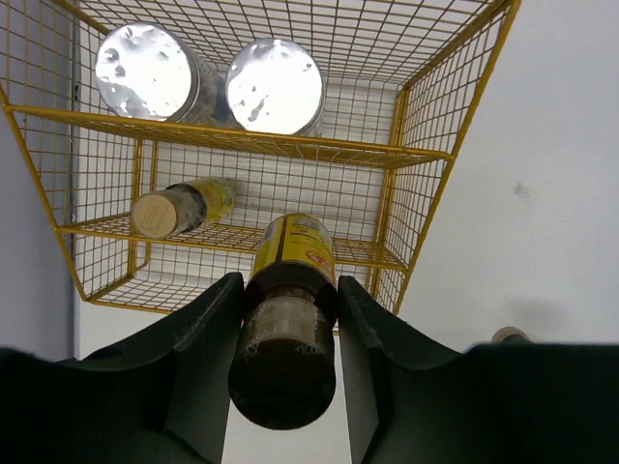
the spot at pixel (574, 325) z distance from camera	43cm.
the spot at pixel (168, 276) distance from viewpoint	44cm.
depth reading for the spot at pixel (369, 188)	41cm.
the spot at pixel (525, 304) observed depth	42cm.
